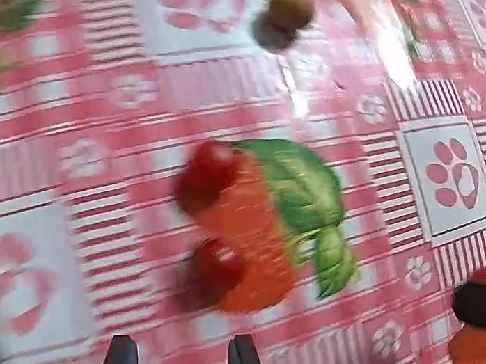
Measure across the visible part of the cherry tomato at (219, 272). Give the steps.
Actual span ≈ 2.3 cm
Edge pixels: (195, 248), (234, 287)
Span in pixels = √((234 − 195)² + (287 − 248)²) = 55 px
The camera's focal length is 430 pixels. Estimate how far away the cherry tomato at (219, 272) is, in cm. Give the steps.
Depth = focal length × actual span / span in pixels = 430 × 2.3 / 55 = 18.0 cm
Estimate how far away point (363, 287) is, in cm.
20.4
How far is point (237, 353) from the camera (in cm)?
11.3
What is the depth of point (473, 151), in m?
0.228
